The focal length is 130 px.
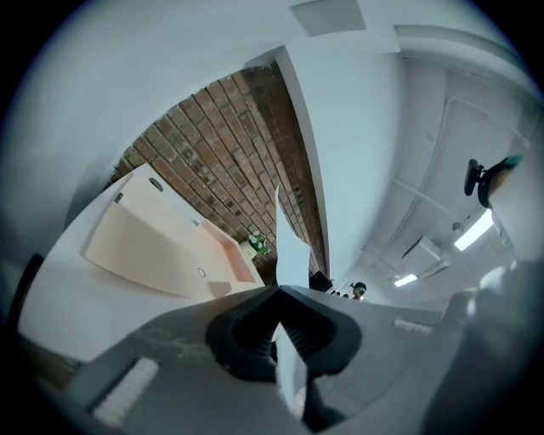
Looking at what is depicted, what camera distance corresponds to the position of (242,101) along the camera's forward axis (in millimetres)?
424

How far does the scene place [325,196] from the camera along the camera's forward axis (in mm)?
840

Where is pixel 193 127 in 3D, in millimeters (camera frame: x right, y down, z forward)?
(-320, -362, 391)

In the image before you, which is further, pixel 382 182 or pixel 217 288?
pixel 382 182

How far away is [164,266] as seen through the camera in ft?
0.692

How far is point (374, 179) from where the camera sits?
1168 millimetres

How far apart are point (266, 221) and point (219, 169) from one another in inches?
18.02

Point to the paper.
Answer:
(286, 245)

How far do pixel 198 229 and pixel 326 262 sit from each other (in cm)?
202.2

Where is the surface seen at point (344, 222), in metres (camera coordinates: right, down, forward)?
(0.752, 0.025, 1.288)

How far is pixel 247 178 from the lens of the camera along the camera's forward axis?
64.4 centimetres

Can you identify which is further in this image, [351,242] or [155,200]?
[351,242]

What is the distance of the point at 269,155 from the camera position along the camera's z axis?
0.636m

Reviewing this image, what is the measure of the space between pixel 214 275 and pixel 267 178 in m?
0.553

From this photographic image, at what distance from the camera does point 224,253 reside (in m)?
0.553

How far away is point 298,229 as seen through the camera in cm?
114.1

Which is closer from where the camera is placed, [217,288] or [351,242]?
[217,288]

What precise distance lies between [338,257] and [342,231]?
805mm
